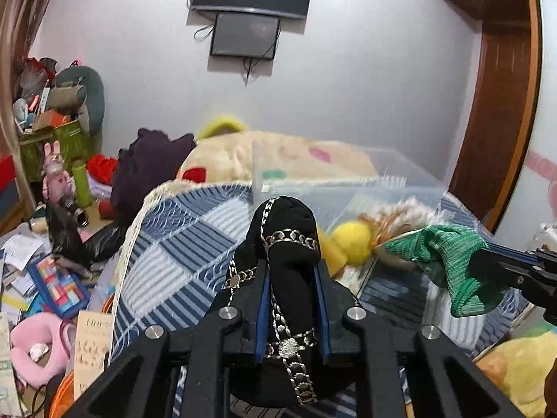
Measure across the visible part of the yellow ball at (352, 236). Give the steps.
Real size ≈ 4.4 cm
Edge pixels: (344, 223), (367, 259)
Apparent size = √((367 - 344)² + (259 - 223)²) = 43 px
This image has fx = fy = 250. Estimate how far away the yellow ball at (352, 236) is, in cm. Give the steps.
Distance = focal length × real size / apparent size = 250 × 4.4 / 43 = 25.6 cm
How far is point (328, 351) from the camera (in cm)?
6.6
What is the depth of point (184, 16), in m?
1.070
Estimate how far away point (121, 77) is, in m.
1.135
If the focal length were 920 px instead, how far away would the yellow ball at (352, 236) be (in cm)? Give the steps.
Distance = focal length × real size / apparent size = 920 × 4.4 / 43 = 94.1 cm
